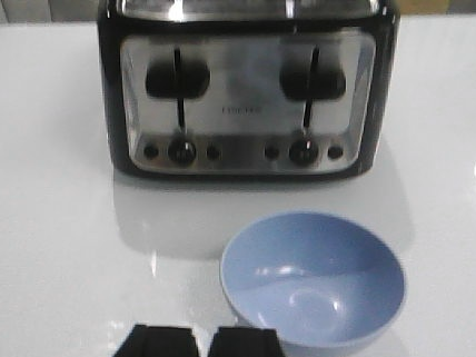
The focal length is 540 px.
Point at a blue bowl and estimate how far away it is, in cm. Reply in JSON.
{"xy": [307, 275], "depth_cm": 45.9}
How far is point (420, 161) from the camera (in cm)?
57.7
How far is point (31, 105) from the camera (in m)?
0.672
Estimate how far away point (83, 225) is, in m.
0.521
